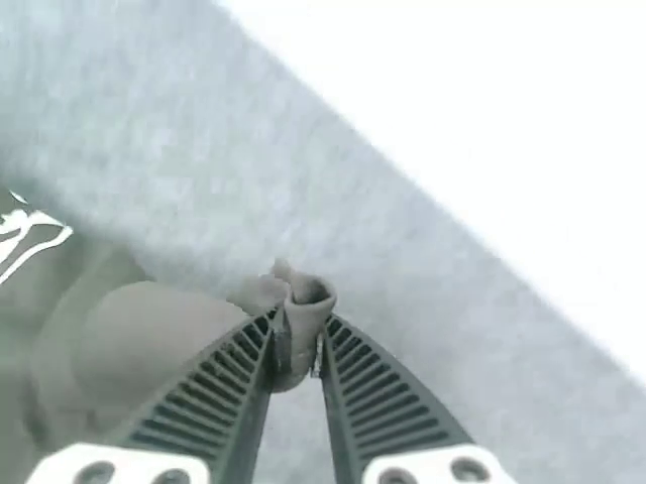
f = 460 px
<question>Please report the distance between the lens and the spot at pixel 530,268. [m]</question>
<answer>approx. 0.417 m</answer>
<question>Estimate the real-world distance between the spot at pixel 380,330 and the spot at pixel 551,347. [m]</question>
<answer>approx. 0.175 m</answer>
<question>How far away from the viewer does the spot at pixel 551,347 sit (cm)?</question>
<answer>approx. 41.9 cm</answer>
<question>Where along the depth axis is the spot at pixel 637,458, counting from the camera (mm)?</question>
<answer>approx. 416 mm</answer>
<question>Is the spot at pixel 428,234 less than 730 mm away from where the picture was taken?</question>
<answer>yes</answer>
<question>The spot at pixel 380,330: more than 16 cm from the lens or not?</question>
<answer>yes</answer>
